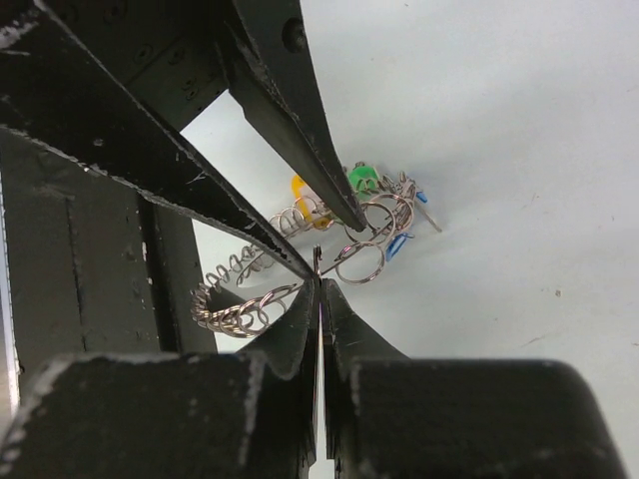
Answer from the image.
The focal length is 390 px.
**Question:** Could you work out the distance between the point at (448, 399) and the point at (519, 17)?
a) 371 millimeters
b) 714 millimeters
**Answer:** a

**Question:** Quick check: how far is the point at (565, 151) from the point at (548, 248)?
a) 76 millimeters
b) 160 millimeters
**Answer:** a

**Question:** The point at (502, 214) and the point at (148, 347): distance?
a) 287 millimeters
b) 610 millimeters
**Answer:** a

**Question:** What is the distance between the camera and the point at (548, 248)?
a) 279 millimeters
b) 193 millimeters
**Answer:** a

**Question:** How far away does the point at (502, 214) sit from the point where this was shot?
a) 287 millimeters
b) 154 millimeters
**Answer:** a

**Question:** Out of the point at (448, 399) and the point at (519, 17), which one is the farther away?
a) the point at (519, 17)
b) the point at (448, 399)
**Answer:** a

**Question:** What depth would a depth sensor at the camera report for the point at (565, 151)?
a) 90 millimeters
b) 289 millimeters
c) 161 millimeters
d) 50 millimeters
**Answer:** b

